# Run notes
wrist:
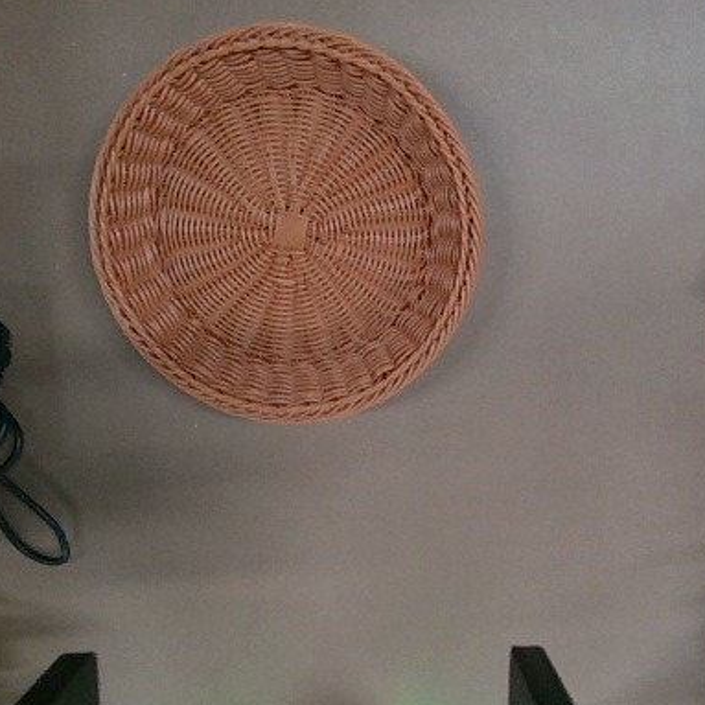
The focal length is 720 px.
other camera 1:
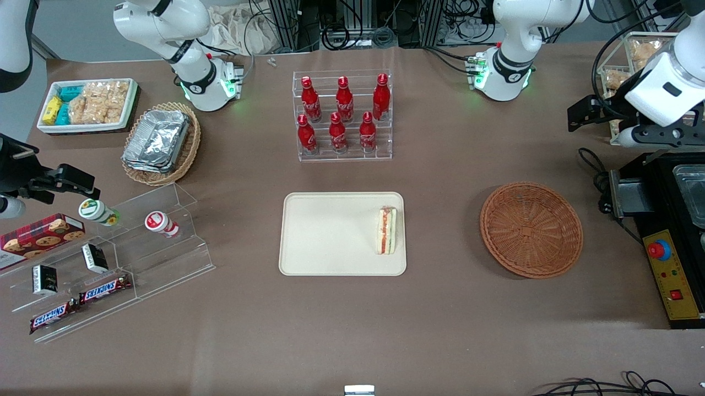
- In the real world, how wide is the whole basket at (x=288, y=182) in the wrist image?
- 29.0 centimeters
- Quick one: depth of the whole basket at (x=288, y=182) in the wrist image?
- 56.2 centimeters
